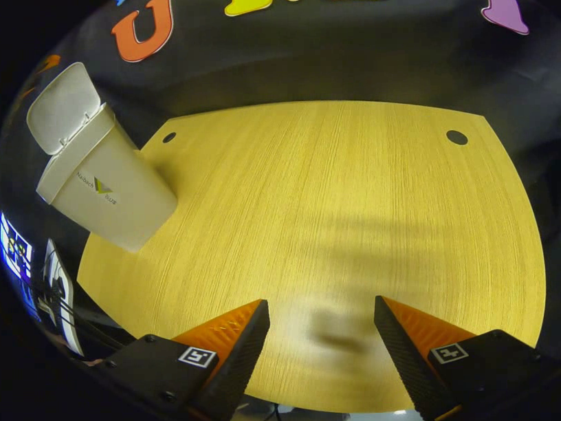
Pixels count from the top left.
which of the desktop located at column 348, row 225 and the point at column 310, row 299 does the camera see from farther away desktop located at column 348, row 225
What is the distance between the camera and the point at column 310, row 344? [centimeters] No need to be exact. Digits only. 26
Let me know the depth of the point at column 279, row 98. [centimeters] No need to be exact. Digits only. 56
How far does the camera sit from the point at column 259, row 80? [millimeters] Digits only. 499
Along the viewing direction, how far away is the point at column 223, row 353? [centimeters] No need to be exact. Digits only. 9
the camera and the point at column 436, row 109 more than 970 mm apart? Nope
